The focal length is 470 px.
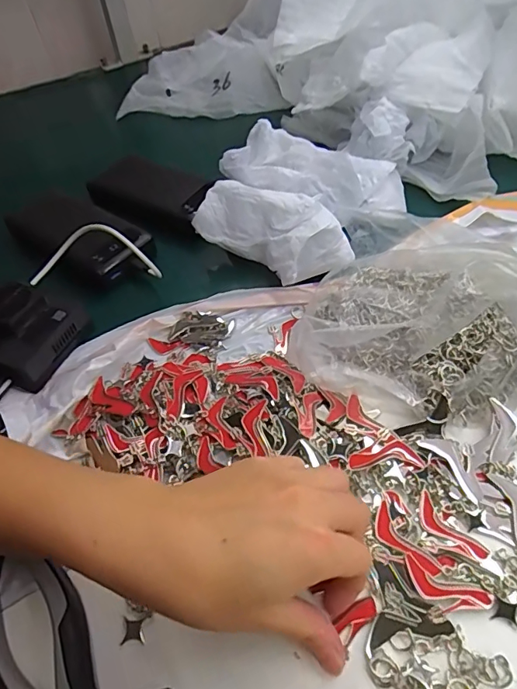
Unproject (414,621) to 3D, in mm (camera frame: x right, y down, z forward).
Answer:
(83, 147, 250)

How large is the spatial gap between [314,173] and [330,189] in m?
0.023

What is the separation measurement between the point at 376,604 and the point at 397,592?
0.045 ft

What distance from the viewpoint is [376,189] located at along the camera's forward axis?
0.442m

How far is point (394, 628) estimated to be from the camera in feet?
0.815

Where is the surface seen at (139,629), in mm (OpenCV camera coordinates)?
(-66, 158, 262)

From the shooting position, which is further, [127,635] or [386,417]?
[386,417]

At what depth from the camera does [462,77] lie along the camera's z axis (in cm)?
42.4

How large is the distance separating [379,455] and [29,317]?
286 millimetres

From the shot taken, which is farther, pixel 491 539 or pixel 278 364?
pixel 278 364

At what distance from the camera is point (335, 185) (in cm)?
44.1

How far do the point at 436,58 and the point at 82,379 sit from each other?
1.412ft

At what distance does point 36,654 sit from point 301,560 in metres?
0.169

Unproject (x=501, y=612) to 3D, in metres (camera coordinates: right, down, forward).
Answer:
(0.129, 0.142, 0.250)

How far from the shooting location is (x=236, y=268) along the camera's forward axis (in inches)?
16.71

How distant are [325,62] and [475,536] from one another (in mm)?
490

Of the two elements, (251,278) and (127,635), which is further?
(251,278)

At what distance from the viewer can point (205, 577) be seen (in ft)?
0.672

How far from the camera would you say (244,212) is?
416 millimetres

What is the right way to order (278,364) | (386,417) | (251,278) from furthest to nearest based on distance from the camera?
1. (251,278)
2. (278,364)
3. (386,417)

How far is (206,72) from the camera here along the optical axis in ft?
2.126

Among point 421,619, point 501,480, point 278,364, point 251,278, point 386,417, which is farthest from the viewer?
point 251,278

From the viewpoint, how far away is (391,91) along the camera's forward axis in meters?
0.439
